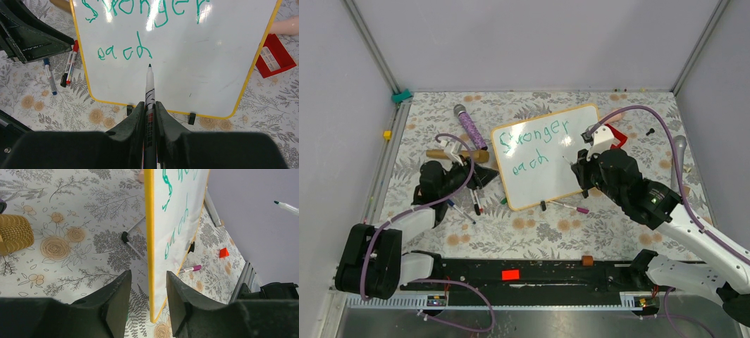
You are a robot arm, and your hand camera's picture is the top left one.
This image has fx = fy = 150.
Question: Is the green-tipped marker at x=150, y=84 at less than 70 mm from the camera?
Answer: No

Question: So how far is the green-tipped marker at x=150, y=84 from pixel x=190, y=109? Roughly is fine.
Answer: 222 mm

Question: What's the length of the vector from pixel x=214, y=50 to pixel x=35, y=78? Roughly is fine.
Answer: 499 mm

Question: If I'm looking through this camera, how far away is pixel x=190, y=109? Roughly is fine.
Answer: 352 mm

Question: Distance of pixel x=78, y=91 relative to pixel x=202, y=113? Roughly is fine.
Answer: 338 mm

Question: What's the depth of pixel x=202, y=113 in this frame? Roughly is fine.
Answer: 348 mm

